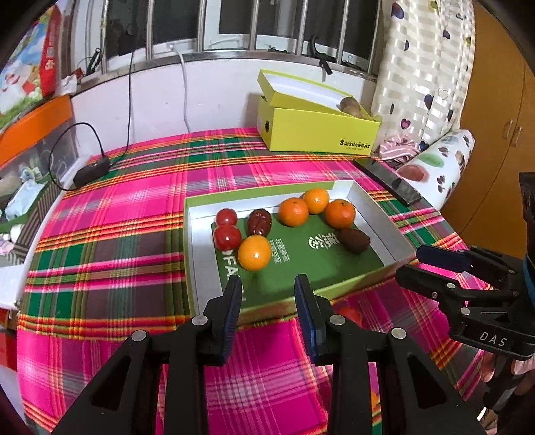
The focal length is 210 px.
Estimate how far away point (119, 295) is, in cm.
16.8
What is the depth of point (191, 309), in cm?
14.0
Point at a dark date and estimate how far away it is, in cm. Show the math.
Pixel: (259, 221)
Edge pixels: (247, 221), (271, 223)
Size in pixels = √((271 − 247)² + (223 − 221)²) = 24 px
True size ≈ 2.8 cm
Depth = focal length × true size ÷ size in pixels = 210 × 2.8 ÷ 24 = 24.5 cm
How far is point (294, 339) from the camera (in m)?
0.163
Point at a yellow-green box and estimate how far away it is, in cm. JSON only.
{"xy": [300, 113], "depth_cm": 36.0}
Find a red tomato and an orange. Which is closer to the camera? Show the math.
Red tomato: pixel (227, 236), depth ≈ 21.2 cm
Orange: pixel (316, 198), depth ≈ 26.0 cm
Depths: 21.2 < 26.0
Closer to the camera: red tomato
